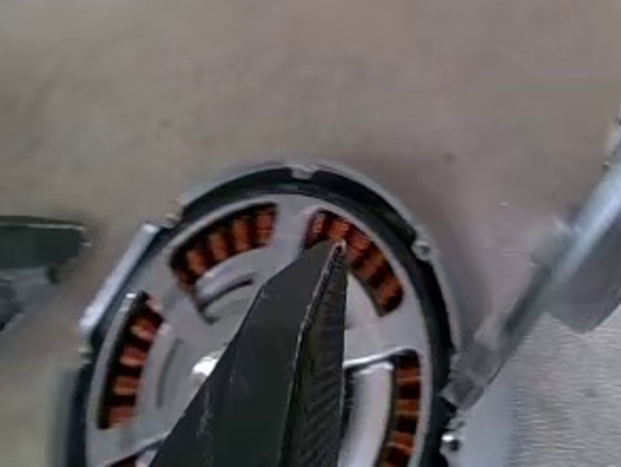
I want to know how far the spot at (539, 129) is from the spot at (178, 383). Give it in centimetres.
8.9 cm
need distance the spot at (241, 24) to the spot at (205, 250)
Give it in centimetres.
9.0 cm
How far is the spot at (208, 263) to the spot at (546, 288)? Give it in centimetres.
8.5 cm
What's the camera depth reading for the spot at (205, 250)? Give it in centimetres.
16.6 cm
